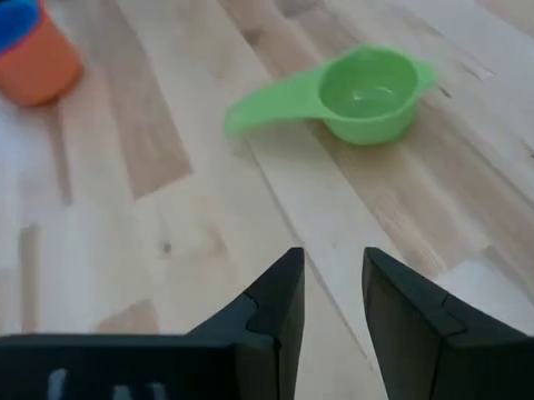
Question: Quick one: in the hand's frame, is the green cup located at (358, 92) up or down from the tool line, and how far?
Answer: 4.0 cm up

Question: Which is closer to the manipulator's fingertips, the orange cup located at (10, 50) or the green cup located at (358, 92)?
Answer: green cup

